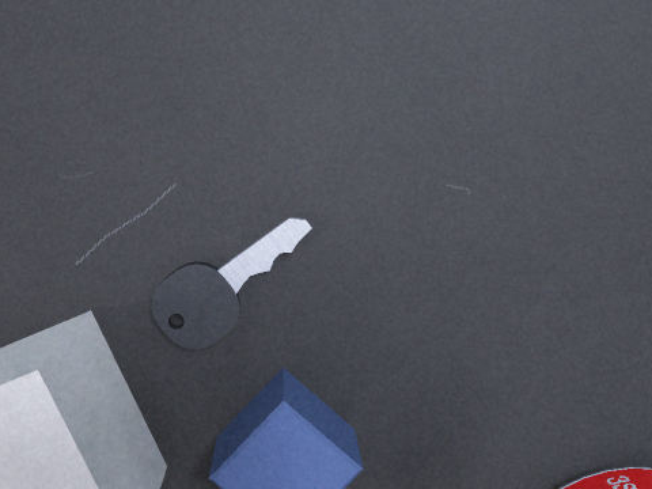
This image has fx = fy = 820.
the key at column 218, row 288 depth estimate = 204 mm.
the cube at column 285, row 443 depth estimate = 189 mm.
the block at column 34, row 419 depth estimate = 164 mm.
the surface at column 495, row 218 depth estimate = 209 mm.
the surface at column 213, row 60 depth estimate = 198 mm.
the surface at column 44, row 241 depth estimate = 204 mm.
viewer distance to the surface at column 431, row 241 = 209 mm.
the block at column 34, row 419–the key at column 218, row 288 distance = 56 mm.
